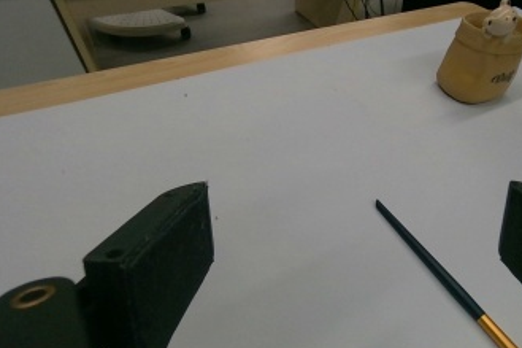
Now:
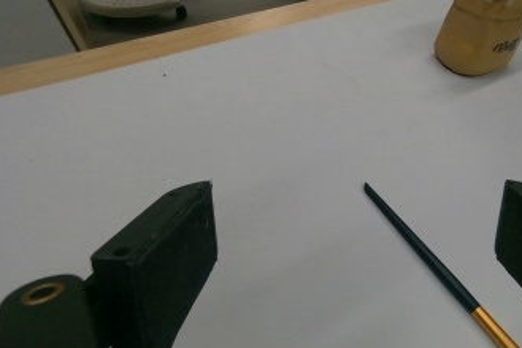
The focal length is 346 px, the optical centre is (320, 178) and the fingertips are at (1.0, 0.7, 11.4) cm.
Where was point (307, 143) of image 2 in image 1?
[316, 160]
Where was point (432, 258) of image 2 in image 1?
[439, 268]
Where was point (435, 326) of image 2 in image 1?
[443, 332]
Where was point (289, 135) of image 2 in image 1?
[300, 152]
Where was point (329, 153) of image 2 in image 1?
[337, 169]
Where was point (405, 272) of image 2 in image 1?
[413, 280]
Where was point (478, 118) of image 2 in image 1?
[478, 142]
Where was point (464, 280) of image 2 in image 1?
[469, 289]
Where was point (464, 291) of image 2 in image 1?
[469, 299]
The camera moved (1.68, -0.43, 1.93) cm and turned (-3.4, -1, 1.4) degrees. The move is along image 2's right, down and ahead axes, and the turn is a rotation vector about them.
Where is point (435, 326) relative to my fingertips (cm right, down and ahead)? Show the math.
In image 1: (443, 332)
Lens distortion: small
Corrected for the turn = (443, 332) rotated by (3.4, 1, -1.4) degrees = (450, 306)
Shift in y = 306 - 326 = -20 px
Pixels from centre = 306 - 178 = 128 px
Depth = (focal length * move down - pixels from centre * move ahead) / shift = (346 * (-0.43) - 128 * 1.93) / (-20) = (-148.78 - 247.04) / (-20) = -395.82 / (-20) = 19.8 cm
Right of the camera = (x - centre x) * depth / focal length = (435 - 320) * 19.8 / 346 = 6.6 cm
Down from the camera = (y - centre y) * depth / focal length = (326 - 178) * 19.8 / 346 = 8.5 cm
Offset = (right, down, depth) - fingertips = (6.6, 8.5, 19.8) - (1.0, 0.7, 11.4) = (5.6, 7.8, 8.4) cm
Between the fingers? no
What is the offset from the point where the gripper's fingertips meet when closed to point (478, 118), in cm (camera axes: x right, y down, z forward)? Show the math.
In image 1: (478, 142)
Lens distortion: small
Corrected for the turn = (478, 142) rotated by (3.4, 1, -1.4) degrees = (486, 117)
Shift in x = 486 - 478 = 8 px, too small to triangulate
Estimated depth: about 31.4 cm
Right of the camera = (x - centre x) * depth / focal length = (478 - 320) * 31.4 / 346 = 14.3 cm
Down from the camera = (y - centre y) * depth / focal length = (118 - 178) * 31.4 / 346 = -5.4 cm
Offset = (right, down, depth) - fingertips = (14.3, -5.4, 31.4) - (1.0, 0.7, 11.4) = (13.3, -6.1, 20.0) cm
Between the fingers? no
